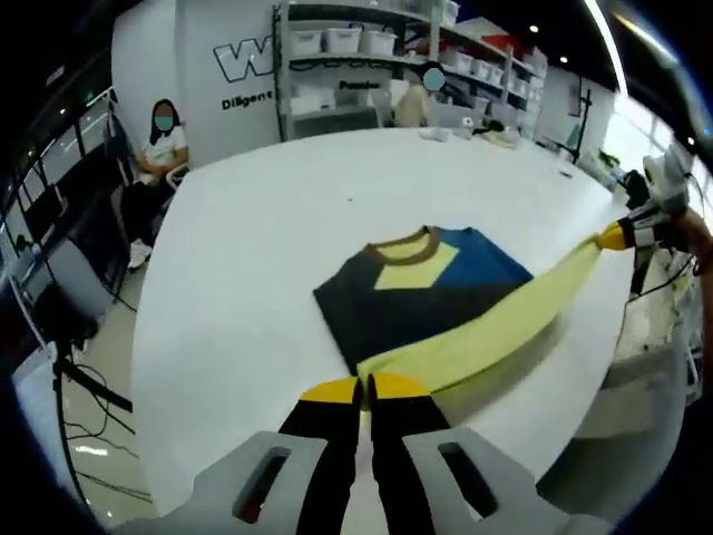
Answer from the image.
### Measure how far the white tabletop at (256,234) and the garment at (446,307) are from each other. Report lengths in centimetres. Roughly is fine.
35

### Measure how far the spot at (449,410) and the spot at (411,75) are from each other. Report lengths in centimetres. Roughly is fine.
328

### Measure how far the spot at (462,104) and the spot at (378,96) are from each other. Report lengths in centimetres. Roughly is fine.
181

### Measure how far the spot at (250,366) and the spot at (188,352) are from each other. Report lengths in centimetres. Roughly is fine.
10

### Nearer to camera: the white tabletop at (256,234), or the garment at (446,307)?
garment

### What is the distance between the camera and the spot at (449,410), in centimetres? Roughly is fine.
21

